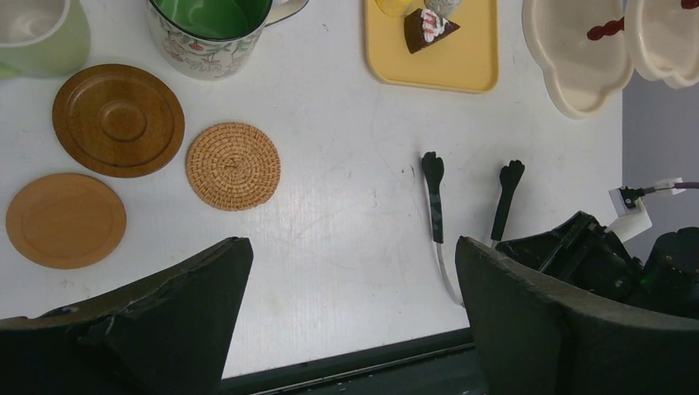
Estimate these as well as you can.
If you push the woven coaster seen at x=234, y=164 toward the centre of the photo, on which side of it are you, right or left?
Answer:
left
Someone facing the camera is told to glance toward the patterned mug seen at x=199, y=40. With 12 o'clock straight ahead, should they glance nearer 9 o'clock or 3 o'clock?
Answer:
3 o'clock
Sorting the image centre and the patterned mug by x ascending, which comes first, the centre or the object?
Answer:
the object
